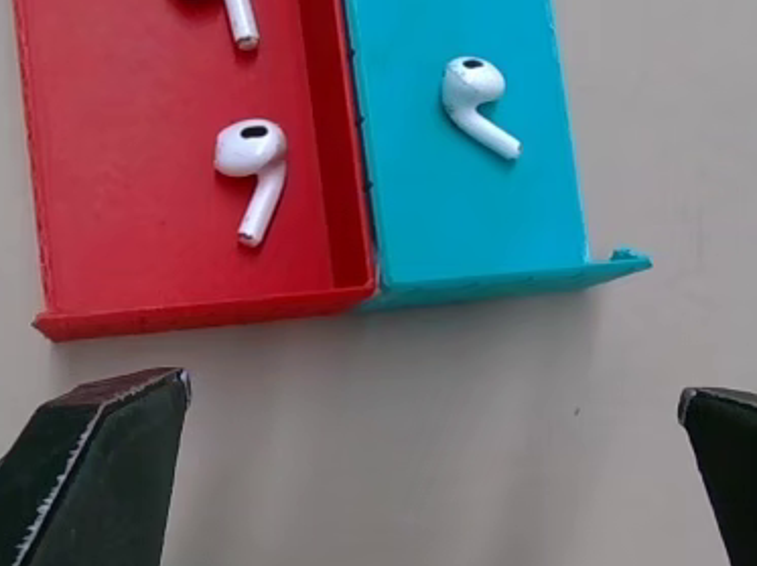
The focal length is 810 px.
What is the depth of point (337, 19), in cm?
17.8
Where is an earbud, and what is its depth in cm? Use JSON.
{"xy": [471, 80], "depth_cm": 20.2}
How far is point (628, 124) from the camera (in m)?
0.23
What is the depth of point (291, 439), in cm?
19.7
